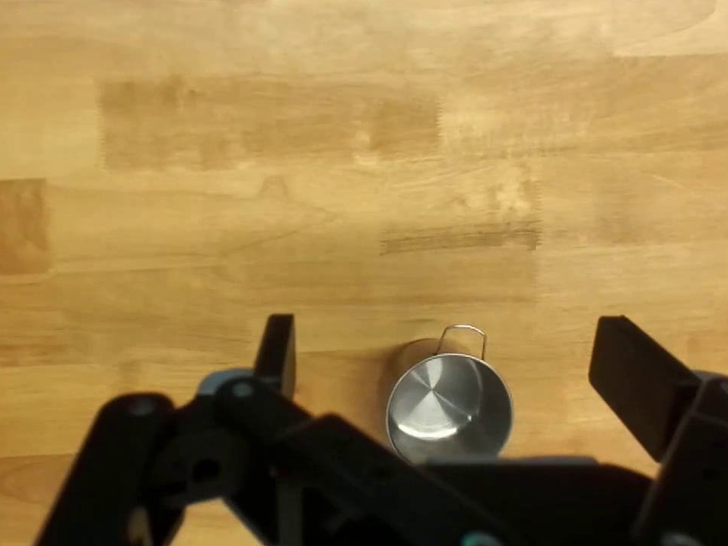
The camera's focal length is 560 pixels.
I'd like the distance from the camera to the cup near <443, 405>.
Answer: Around 0.476 metres.
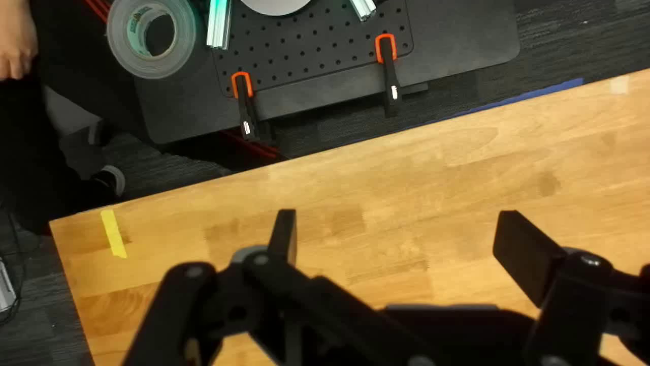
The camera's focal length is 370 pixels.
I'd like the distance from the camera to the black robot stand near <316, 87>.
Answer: Around 0.622 metres.
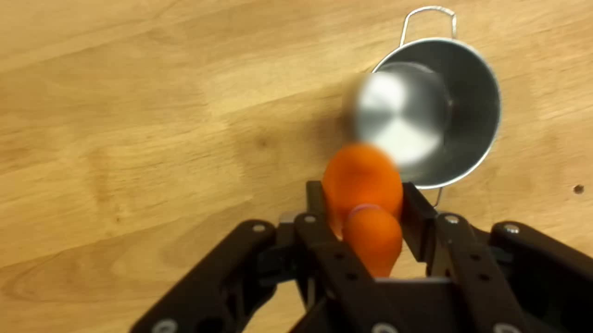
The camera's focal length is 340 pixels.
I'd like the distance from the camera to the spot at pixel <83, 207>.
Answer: Around 0.291 metres.
